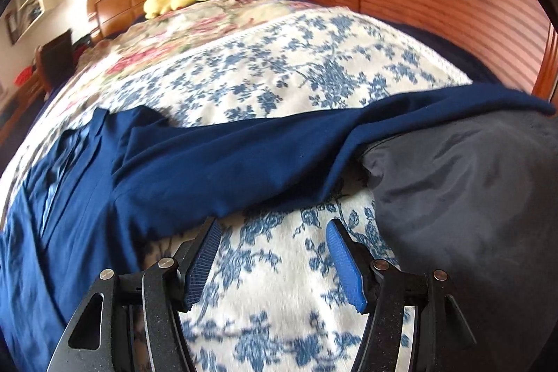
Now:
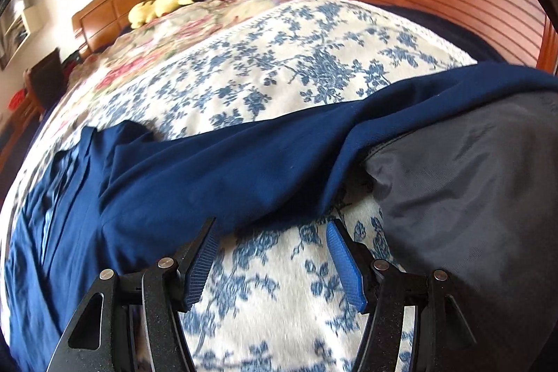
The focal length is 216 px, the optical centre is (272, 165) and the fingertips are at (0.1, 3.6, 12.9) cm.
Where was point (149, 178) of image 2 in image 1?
[167, 158]
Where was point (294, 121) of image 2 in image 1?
[302, 121]
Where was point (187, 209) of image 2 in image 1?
[205, 186]
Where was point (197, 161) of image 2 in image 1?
[216, 146]
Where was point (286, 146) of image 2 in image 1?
[296, 140]
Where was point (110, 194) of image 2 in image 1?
[126, 170]
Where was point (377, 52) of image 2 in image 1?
[382, 67]
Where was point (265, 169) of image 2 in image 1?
[277, 157]
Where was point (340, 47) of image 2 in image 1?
[348, 59]
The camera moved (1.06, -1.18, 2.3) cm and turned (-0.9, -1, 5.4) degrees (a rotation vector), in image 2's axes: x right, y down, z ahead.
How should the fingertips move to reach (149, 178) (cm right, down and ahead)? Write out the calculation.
Match in image 1: (167, 158)
Lens distortion: too large to triangulate
Depth by eye: about 16.0 cm
Right of the camera: about -10.4 cm
Down from the camera: about 1.1 cm
Offset = (right, down, depth) - fingertips = (-10.4, 1.1, 16.0) - (0.1, 3.6, 12.9) = (-10.5, -2.5, 3.1) cm
Between the fingers? no
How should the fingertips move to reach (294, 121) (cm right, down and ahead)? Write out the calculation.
Match in image 1: (302, 121)
Lens distortion: small
Corrected for the turn = (302, 121) rotated by (0.9, 1, -5.4) degrees = (301, 115)
Shift in x = 301 - 294 = 7 px, too small to triangulate
Depth by eye: about 16.0 cm
Right of the camera = (x - centre x) * depth / focal length = (294 - 272) * 16.0 / 216 = 1.6 cm
Down from the camera = (y - centre y) * depth / focal length = (121 - 165) * 16.0 / 216 = -3.3 cm
Offset = (right, down, depth) - fingertips = (1.6, -3.3, 16.0) - (0.1, 3.6, 12.9) = (1.5, -6.9, 3.1) cm
Between the fingers? no
